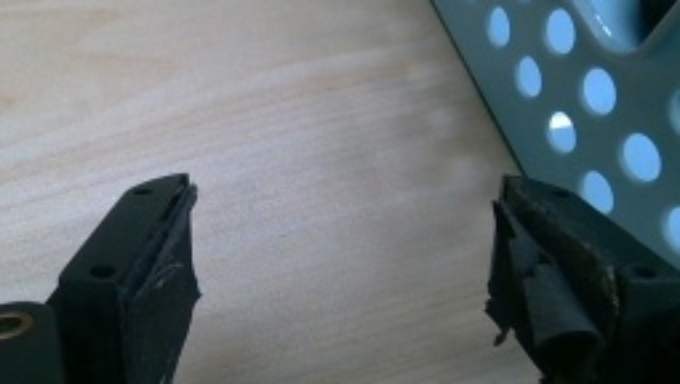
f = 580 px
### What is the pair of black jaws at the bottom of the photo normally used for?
Gripping and picking up objects

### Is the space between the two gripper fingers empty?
Yes, there is nothing between the fingers except the surface below.

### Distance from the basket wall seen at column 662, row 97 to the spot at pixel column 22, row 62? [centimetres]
about 14.9 cm

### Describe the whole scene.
Two black gripper fingers with worn, torn coverings reach in from the lower left and lower right over a pale wood-grain surface. In the upper right is part of a bluish-grey item with a wall full of round holes. Nothing is held between the fingers.

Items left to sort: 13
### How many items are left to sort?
There are 13 items left to sort.

